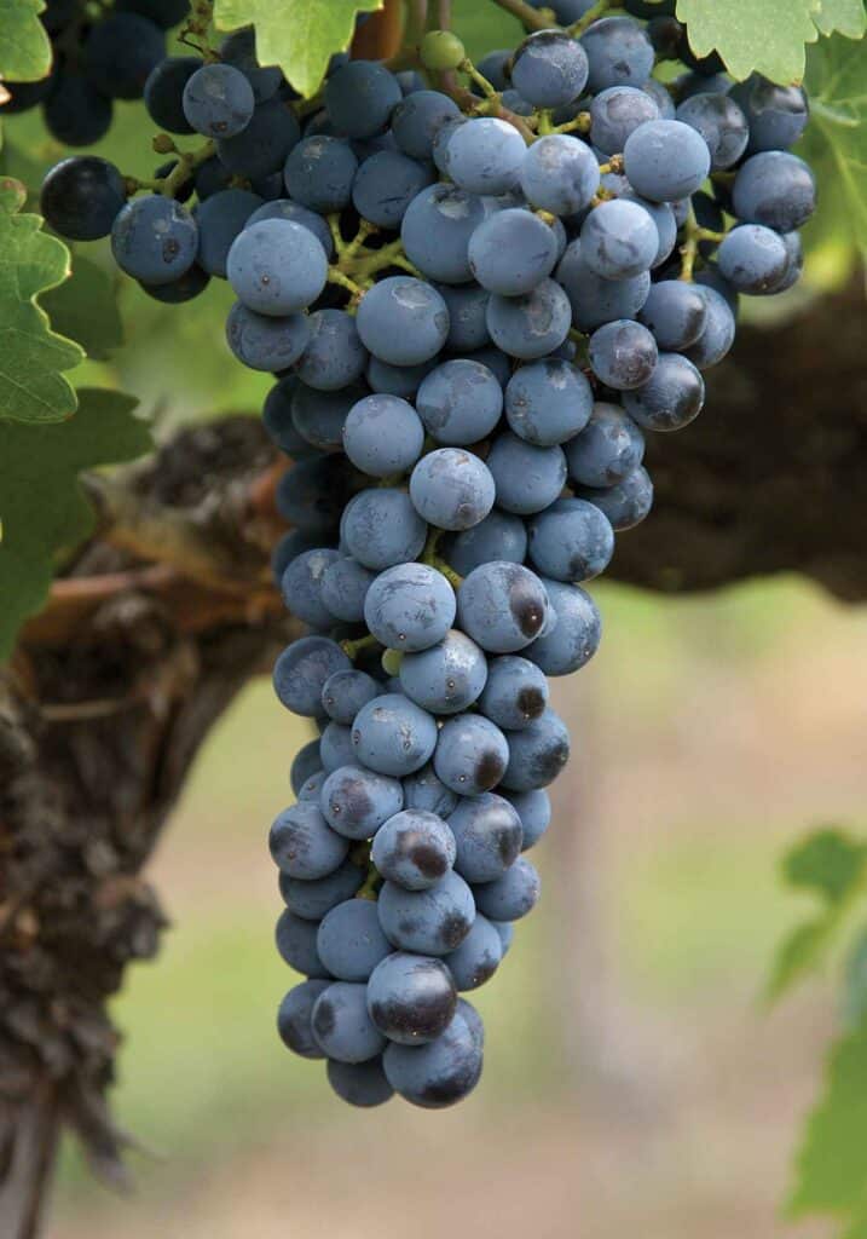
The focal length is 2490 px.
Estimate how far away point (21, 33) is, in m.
0.336
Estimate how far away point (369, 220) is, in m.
0.341
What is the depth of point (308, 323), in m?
0.339
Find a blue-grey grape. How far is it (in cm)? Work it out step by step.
Position in the image: (437, 1067)
Endpoints: (392, 1085), (480, 1048)
Size in the image = √((480 − 392)² + (1085 − 1048)²) = 95 px
Real size ≈ 1.3 cm
Distance from the camera = focal length × real size / size in the image = 2490 × 1.3 / 95 = 34.1 cm
